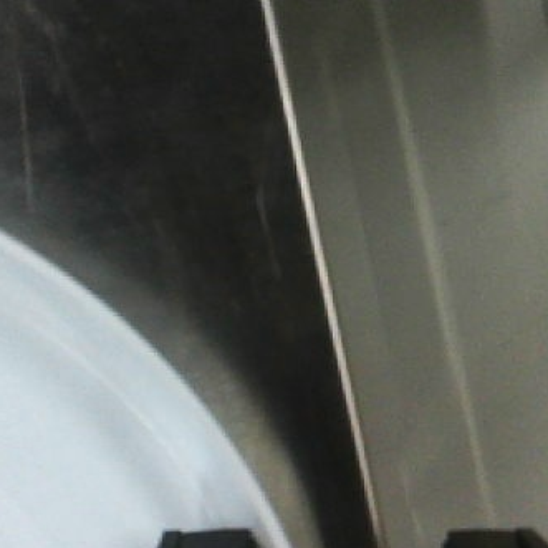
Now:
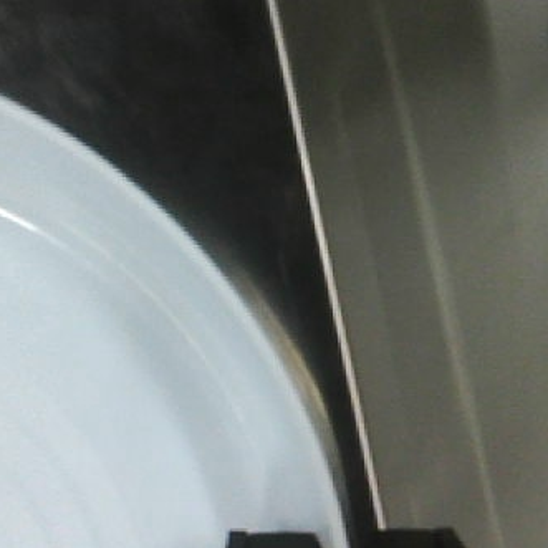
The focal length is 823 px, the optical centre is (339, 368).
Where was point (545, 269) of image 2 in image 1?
[538, 236]
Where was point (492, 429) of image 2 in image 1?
[484, 398]
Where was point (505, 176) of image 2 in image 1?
[498, 142]
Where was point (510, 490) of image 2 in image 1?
[502, 459]
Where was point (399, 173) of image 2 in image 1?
[391, 139]
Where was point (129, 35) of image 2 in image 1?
out of view
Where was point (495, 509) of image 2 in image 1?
[487, 477]
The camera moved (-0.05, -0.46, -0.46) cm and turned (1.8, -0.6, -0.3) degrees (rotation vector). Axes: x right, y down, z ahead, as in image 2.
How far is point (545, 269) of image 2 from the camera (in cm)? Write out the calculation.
In image 1: (538, 236)
Lens distortion: small
Corrected for the turn = (538, 236) rotated by (-1.8, 0.6, 0.3) degrees = (547, 263)
Shift in y = 263 - 269 = -6 px, too small to triangulate
Estimated depth ~ 94.8 cm
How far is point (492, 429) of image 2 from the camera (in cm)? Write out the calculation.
In image 1: (484, 398)
Lens distortion: small
Corrected for the turn = (484, 398) rotated by (-1.8, 0.6, 0.3) degrees = (493, 425)
Shift in y = 425 - 429 = -4 px, too small to triangulate
Estimated depth ~ 95.1 cm
